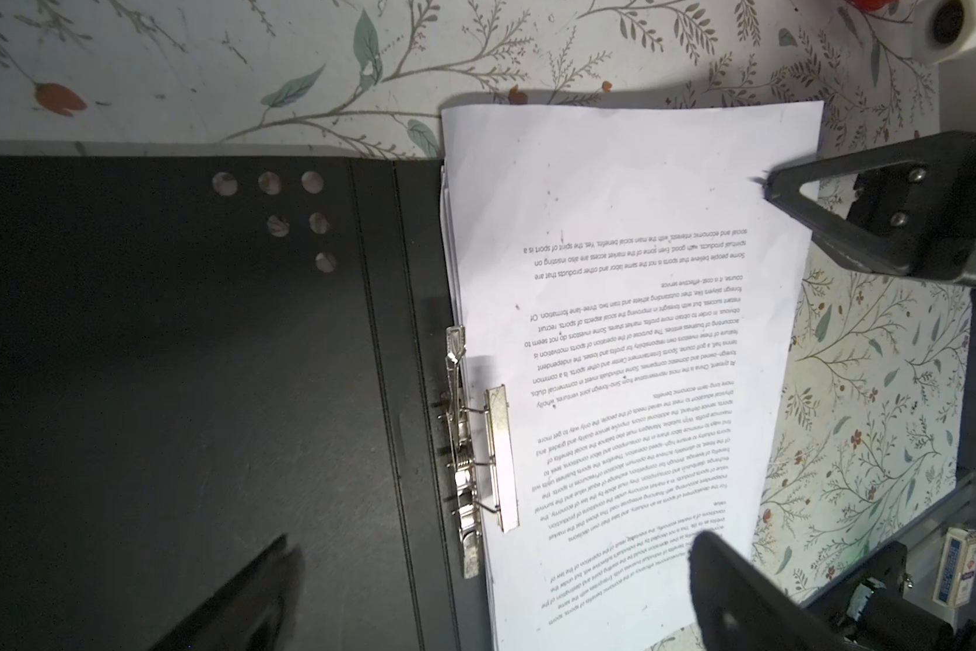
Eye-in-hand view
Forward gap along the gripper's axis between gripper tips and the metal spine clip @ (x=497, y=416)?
96 mm
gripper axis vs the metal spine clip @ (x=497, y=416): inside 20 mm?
No
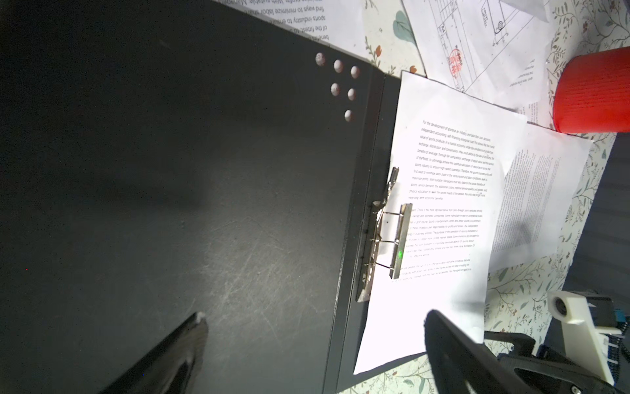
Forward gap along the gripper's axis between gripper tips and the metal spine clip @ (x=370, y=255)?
108 mm
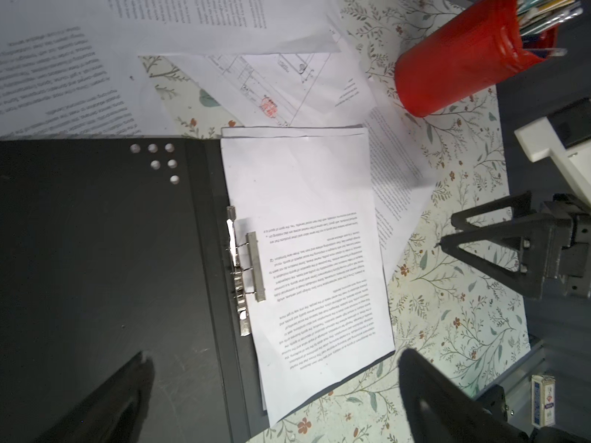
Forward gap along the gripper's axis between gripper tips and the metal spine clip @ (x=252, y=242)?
165 mm
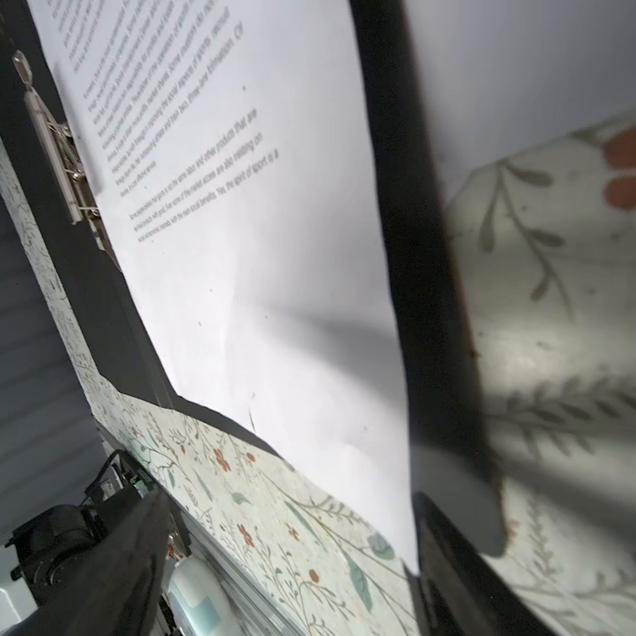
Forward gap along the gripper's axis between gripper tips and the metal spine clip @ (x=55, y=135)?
184 mm
